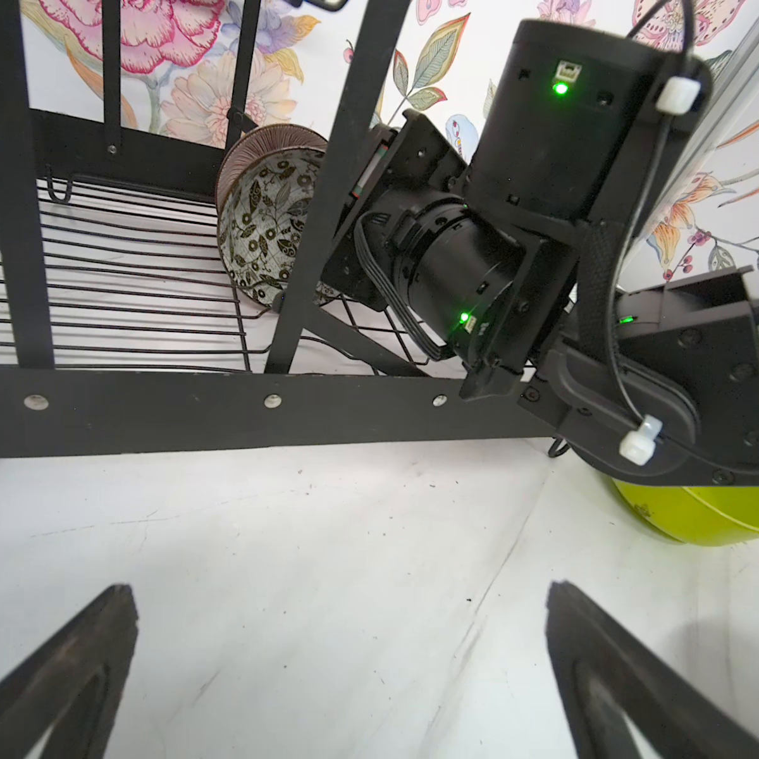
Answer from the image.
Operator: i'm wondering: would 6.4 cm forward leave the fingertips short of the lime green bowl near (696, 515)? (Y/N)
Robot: Y.
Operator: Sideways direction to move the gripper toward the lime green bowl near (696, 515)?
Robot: Right.
